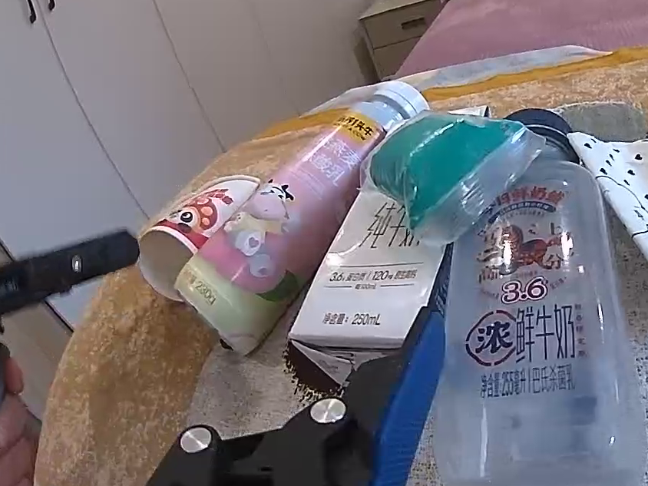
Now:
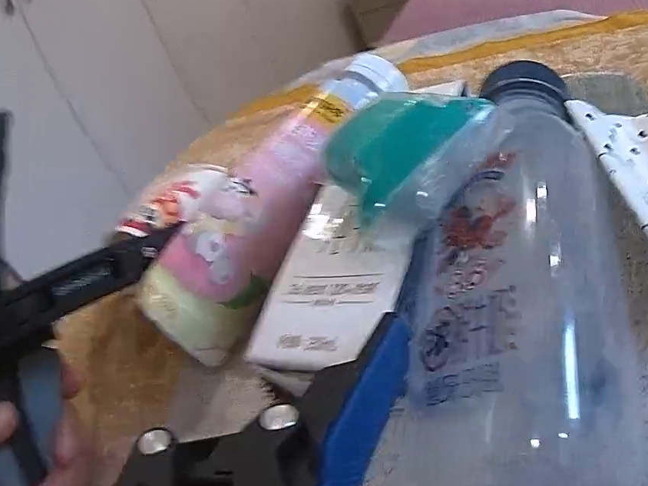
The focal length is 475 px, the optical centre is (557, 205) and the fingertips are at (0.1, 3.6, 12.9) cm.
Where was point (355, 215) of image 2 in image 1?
[397, 216]
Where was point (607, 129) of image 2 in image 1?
[605, 155]
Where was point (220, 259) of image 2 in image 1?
[259, 255]
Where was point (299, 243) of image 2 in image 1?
[334, 243]
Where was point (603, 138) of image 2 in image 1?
[600, 163]
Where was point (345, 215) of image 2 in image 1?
[382, 217]
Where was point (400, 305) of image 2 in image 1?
[434, 287]
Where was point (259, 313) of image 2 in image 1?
[293, 304]
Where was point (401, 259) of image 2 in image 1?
[437, 254]
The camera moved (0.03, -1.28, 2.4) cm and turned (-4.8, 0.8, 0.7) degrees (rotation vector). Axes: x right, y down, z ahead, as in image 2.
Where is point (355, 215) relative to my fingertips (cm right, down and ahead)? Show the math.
In image 1: (397, 216)
Lens distortion: large, but it has little effect on this depth
Without the rotation = (397, 216) rotated by (4.8, -0.8, -0.7) degrees = (389, 178)
Disparity in y = 178 − 215 = -37 px
Pixels from centre = 178 − 205 = -27 px
Depth = (focal length × move down − pixels from centre × move ahead) ÷ disparity = (475 × (-1.28) − (-27) × 2.4) ÷ (-37) = (-608 − (-64.8)) ÷ (-37) = -543.2 ÷ (-37) = 14.7 cm
Right of the camera ≈ -6.7 cm
Down from the camera ≈ 0.3 cm
Offset = (right, down, depth) − fingertips = (-6.7, 0.3, 14.7) − (0.1, 3.6, 12.9) = (-6.8, -3.3, 1.8) cm
Between the fingers? no
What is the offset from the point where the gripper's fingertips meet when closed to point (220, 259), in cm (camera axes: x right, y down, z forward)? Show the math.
In image 1: (259, 255)
Lens distortion: large, but it has little effect on this depth
Without the rotation = (259, 255) rotated by (4.8, -0.8, -0.7) degrees = (252, 219)
Disparity in y = 219 − 259 = -40 px
Pixels from centre = 219 − 205 = 14 px
Depth = (focal length × move down − pixels from centre × move ahead) ÷ disparity = (475 × (-1.28) − 14 × 2.4) ÷ (-40) = (-608 − 33.6) ÷ (-40) = -641.6 ÷ (-40) = 16.0 cm
Right of the camera ≈ -14.0 cm
Down from the camera ≈ 2.3 cm
Offset = (right, down, depth) − fingertips = (-14.0, 2.3, 16.0) − (0.1, 3.6, 12.9) = (-14.1, -1.3, 3.1) cm
Between the fingers? no
